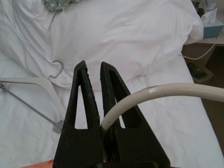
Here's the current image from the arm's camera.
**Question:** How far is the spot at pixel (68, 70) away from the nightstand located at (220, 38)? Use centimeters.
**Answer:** 108.8 cm

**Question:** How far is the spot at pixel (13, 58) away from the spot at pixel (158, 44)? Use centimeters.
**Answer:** 68.8 cm

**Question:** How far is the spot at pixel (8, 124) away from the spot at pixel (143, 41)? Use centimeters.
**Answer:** 64.6 cm

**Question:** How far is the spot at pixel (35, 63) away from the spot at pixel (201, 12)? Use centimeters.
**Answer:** 127.6 cm

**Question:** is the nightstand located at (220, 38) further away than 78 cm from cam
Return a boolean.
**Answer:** true

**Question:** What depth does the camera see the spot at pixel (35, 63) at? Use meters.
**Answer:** 0.848 m

